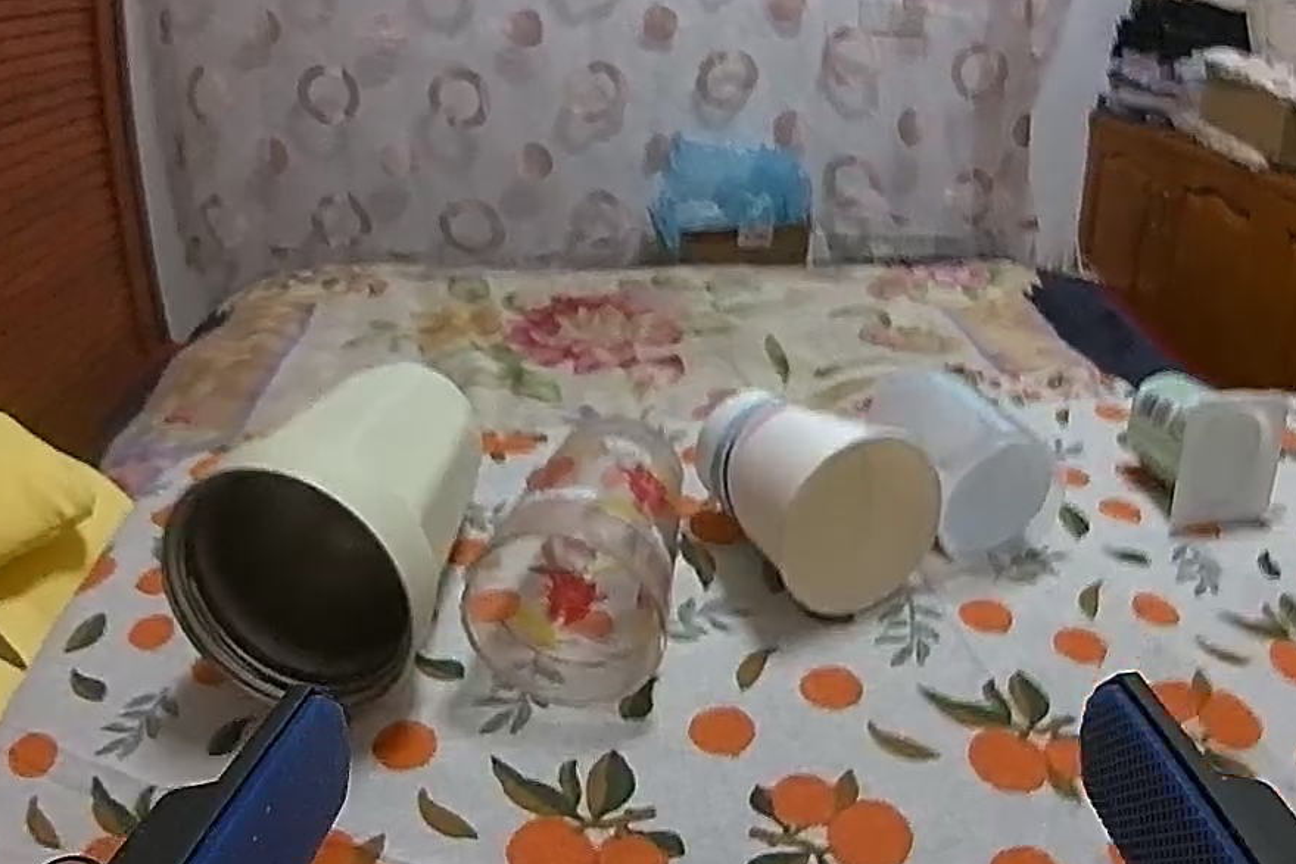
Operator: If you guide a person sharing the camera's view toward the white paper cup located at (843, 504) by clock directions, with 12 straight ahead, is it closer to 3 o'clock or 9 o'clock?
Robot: 3 o'clock
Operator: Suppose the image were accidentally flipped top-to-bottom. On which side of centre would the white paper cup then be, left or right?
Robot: right
